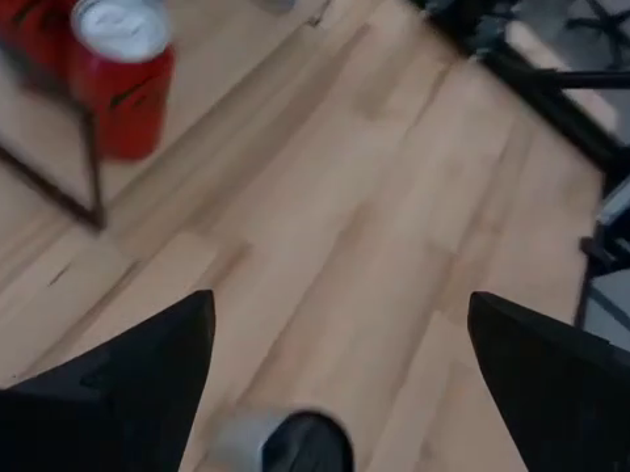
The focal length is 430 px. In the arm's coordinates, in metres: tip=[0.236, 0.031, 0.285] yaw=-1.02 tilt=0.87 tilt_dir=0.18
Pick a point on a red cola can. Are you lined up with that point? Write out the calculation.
Red cola can: at (28, 21)
Spot straight below the gripper: (184, 402)
Error right in the picture ≈ -0.147 m
Error up in the picture ≈ 0.212 m
Picture right, in the arm's axes = (cos(yaw), sin(yaw)) = (cos(-1.02), sin(-1.02)) = (0.523, -0.852)
Picture up, in the arm's axes = (-sin(yaw), cos(yaw)) = (0.852, 0.523)
Move = error right × picture right + error up × picture up = -0.147 × (0.523, -0.852) + 0.212 × (0.852, 0.523) = (0.104, 0.236) m
Goal = tip + move = (0.236, 0.031) + (0.104, 0.236) = (0.340, 0.267) m
Length of the move = √(0.104² + 0.236²) = 0.258 m
Lined up (within 0.02 m)? 0.258 ≥ 0.02, so no
